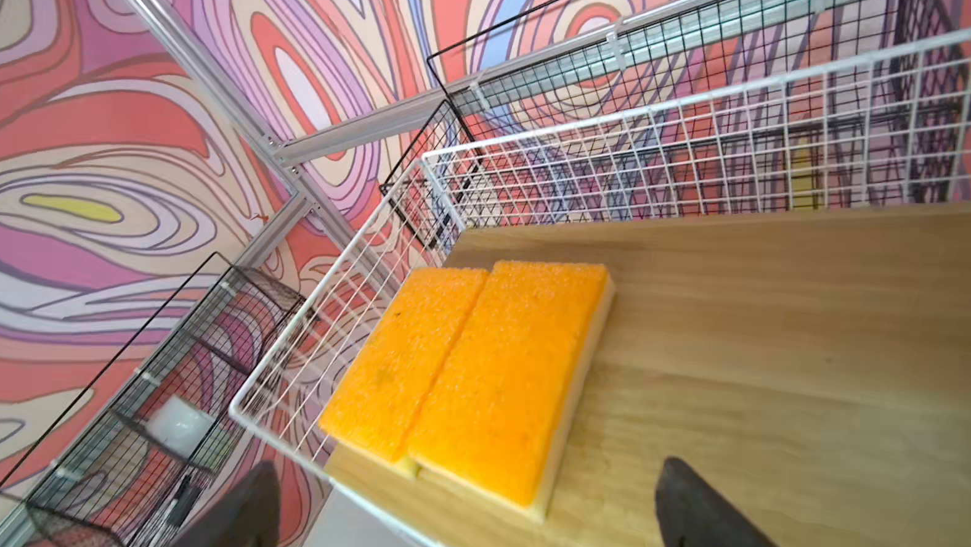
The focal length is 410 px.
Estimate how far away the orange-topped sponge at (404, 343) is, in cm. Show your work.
Physical span: about 11.6 cm
Edges: (364, 453), (432, 268)
Apparent span = sqrt((432 - 364)^2 + (453 - 268)^2) = 197 px
Distance from the camera = focal length * physical span / apparent span = 410 * 11.6 / 197 = 24.1 cm
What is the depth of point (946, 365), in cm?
13.9
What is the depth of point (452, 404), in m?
0.205
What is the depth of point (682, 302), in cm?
20.2
